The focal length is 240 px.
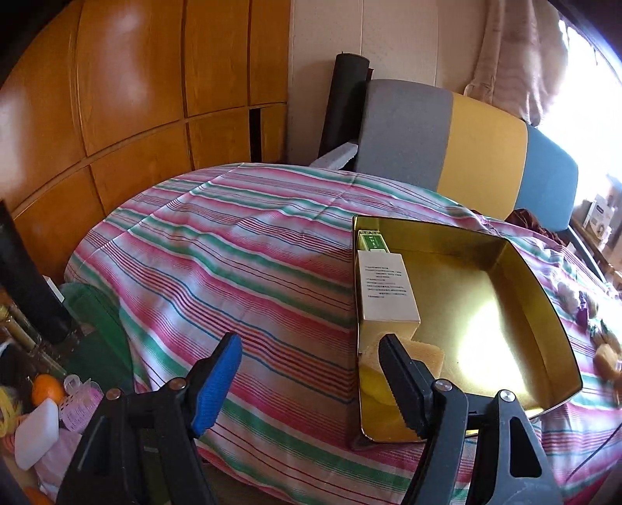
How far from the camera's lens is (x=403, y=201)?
0.46 metres

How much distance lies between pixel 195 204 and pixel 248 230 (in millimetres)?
171

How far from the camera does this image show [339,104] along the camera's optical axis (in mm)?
902

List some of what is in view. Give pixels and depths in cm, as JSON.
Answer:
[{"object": "striped bedspread", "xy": [233, 253], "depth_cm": 32.1}, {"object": "gold tin box", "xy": [447, 295], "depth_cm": 26.6}, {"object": "yellow sponge", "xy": [422, 352], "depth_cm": 14.0}, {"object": "small green carton", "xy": [372, 241], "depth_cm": 29.6}, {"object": "white carton", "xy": [387, 288], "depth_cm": 20.2}]

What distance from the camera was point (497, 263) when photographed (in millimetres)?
307

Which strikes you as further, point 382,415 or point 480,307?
point 480,307

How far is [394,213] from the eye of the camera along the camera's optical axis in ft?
1.38

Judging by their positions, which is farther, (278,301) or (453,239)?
(453,239)

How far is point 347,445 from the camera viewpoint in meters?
0.15

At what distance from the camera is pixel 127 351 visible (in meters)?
0.19

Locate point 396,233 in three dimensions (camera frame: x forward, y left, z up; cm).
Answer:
(31.8, -12.4, 5.3)

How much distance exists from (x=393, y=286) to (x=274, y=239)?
201 millimetres

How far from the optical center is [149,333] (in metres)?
0.20

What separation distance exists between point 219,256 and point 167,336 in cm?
13.8

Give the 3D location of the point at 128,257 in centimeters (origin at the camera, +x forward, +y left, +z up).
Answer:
(30.8, 29.4, 2.3)

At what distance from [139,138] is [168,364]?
0.67 m

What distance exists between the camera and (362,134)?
0.89 meters

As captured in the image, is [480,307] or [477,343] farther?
[480,307]
